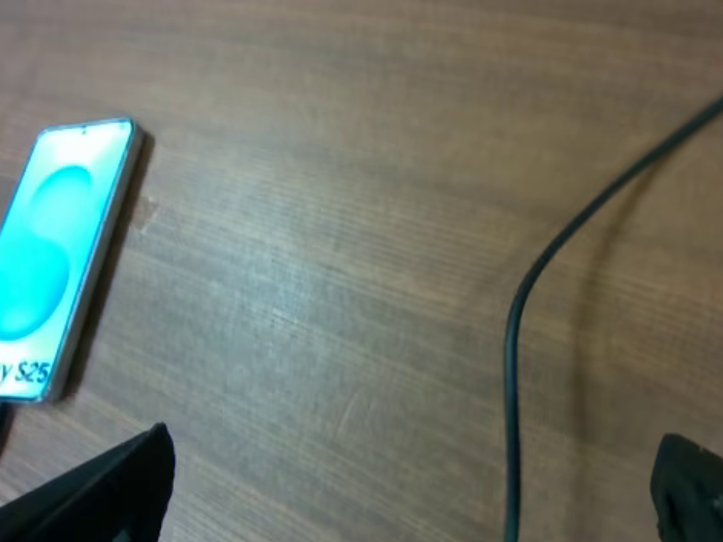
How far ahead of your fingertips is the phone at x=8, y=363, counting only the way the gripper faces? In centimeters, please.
~11.0 cm
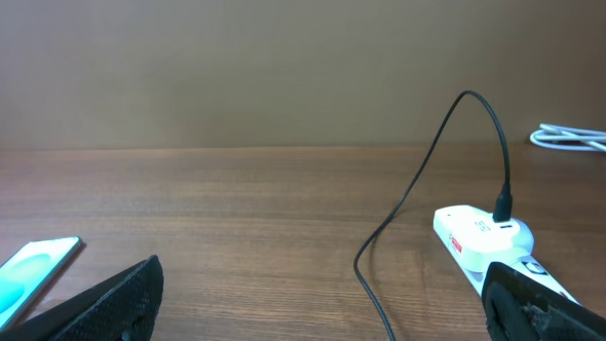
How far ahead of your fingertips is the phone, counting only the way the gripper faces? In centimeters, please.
~20.7 cm
